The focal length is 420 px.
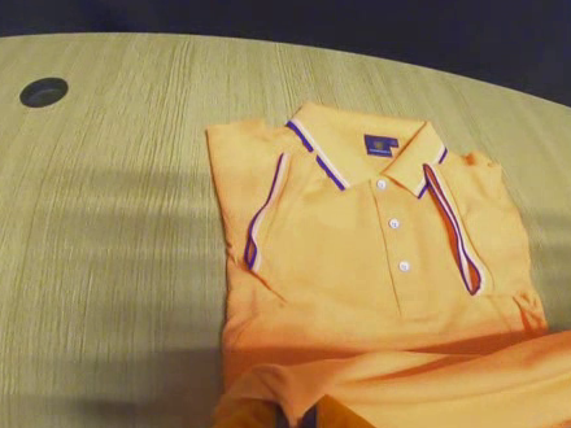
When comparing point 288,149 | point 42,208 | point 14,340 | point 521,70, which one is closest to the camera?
point 14,340

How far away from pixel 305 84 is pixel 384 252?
0.889ft

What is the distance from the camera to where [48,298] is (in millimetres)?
286

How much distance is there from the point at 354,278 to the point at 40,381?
0.274 metres

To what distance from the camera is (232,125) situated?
0.441 metres

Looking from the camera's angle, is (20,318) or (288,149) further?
(288,149)

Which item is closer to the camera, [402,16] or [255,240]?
[255,240]

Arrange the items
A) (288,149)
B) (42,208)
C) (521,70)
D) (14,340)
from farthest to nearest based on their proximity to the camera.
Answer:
(521,70) > (288,149) > (42,208) > (14,340)

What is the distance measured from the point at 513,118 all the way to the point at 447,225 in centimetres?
29.4

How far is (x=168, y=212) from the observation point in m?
0.368

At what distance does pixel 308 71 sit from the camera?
0.525 metres

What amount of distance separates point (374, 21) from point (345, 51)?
78 mm

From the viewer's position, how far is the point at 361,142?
445 millimetres

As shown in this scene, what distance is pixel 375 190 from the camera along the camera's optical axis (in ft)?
1.353

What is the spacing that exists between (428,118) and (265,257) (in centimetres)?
31.5

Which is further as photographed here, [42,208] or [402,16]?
[402,16]

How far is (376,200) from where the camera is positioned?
406mm

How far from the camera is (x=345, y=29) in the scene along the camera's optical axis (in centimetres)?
48.1

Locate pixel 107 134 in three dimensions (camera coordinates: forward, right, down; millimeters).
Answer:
(419, -196, -100)

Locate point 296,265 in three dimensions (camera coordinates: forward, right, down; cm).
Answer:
(35.3, 0.9, 5.0)

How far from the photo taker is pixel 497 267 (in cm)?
36.7

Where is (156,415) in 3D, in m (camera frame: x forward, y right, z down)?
(0.246, -0.090, 0.157)

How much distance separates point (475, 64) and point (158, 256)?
53.6 cm
